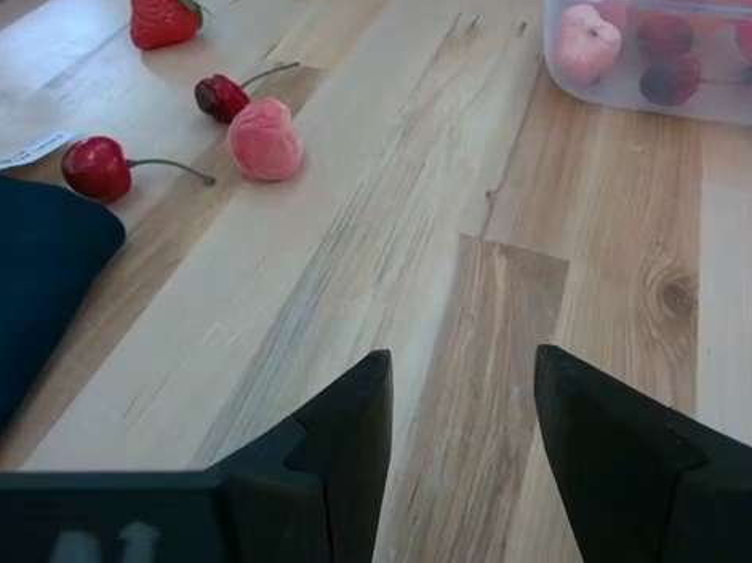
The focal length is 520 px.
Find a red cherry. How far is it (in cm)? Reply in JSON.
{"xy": [96, 165], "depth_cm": 19.1}
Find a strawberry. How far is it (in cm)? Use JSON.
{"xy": [175, 10], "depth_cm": 25.8}
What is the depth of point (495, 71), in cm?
25.8
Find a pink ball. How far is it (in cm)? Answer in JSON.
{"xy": [264, 141], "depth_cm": 19.7}
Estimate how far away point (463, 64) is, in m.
0.262
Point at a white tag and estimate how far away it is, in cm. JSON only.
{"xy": [18, 155], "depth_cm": 21.2}
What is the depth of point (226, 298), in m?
0.175
